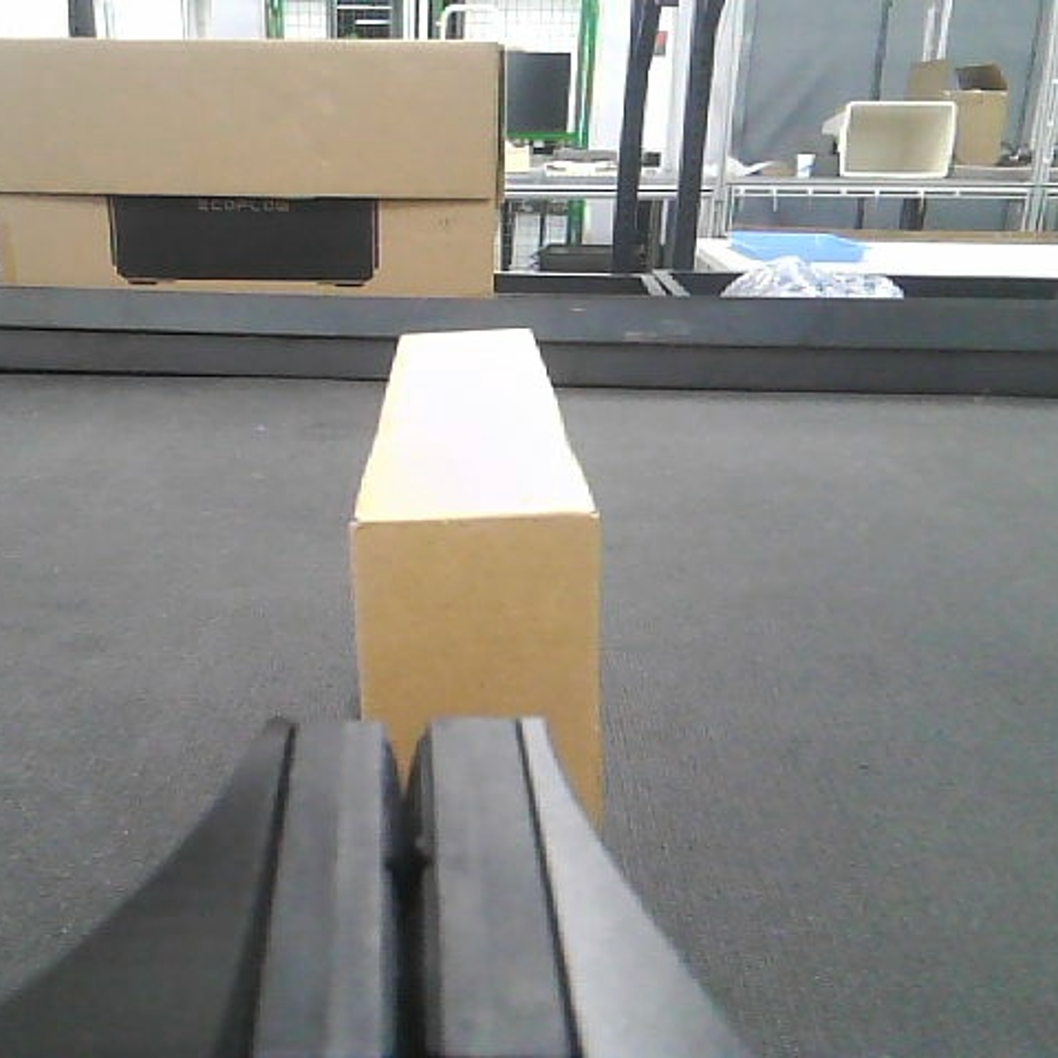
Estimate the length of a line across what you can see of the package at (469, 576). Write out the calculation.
Physical size ≈ 5.4 cm
Edge pixels: (351, 578), (600, 575)
Size in pixels = √((600 - 351)² + (578 - 575)²) = 249 px
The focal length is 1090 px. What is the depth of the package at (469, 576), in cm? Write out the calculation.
Distance = focal length × physical size / size in pixels = 1090 × 5.4 / 249 = 23.6 cm
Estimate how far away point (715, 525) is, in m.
0.652
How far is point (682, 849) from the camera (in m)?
0.365
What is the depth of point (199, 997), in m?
0.071
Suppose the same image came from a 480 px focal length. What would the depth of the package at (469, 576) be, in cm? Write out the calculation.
Distance = focal length × physical size / size in pixels = 480 × 5.4 / 249 = 10.4 cm
